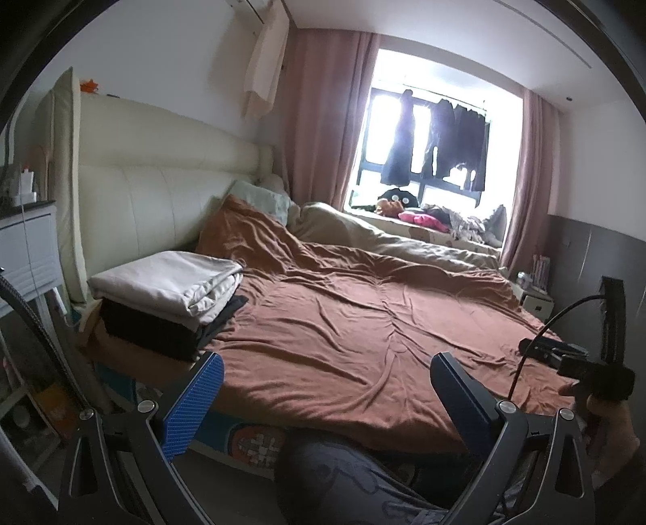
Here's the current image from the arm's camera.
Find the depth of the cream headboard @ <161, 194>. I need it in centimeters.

77.1 centimeters

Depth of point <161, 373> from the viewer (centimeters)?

35.8 centimeters

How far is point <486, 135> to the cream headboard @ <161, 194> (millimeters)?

2672 millimeters

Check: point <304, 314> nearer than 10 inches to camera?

no

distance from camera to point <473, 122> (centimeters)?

169.3 centimeters

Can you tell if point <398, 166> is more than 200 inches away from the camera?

no

